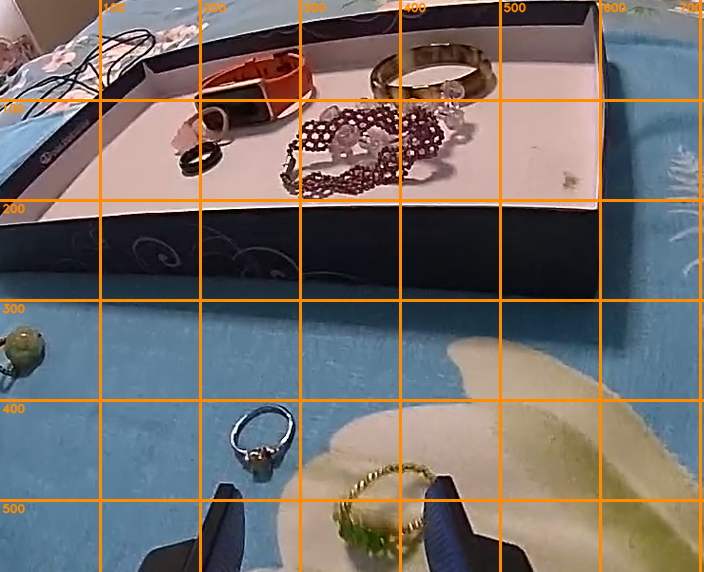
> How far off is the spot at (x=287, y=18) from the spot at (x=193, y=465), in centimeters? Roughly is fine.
They're about 55cm apart.
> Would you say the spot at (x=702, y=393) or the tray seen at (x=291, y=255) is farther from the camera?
Looks like the tray seen at (x=291, y=255).
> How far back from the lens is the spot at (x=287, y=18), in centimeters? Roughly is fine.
59cm, roughly.
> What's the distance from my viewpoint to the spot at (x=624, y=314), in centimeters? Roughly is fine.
Close to 15cm.
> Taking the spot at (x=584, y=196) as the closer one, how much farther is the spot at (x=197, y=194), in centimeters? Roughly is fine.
Around 7cm deeper.
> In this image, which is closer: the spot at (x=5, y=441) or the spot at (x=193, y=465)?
The spot at (x=193, y=465), it seems.
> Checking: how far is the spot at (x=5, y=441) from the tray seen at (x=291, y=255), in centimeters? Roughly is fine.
Straight line: 13cm.
